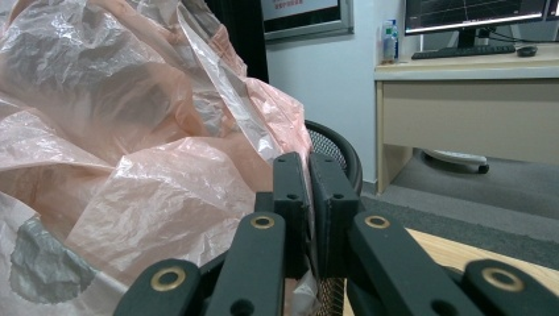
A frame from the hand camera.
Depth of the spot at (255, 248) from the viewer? Approximately 0.2 feet.
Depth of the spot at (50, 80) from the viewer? Approximately 0.6 feet.
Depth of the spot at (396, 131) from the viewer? Approximately 5.0 feet.
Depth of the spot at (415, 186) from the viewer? Approximately 5.7 feet.
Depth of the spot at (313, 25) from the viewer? Approximately 5.1 feet.
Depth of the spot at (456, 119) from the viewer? Approximately 4.3 feet.
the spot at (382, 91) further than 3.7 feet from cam Yep.
